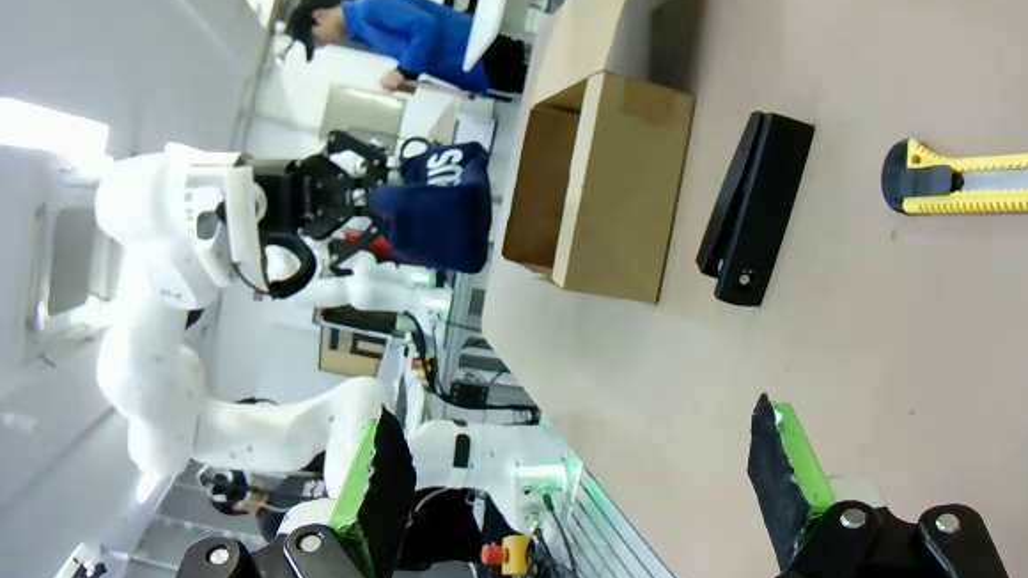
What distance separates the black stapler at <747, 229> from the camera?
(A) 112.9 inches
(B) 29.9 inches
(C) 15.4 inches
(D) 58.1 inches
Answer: C
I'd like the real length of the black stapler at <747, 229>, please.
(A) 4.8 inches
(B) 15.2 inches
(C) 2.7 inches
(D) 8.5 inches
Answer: A
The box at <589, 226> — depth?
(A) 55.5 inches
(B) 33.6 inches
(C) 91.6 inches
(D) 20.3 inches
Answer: D
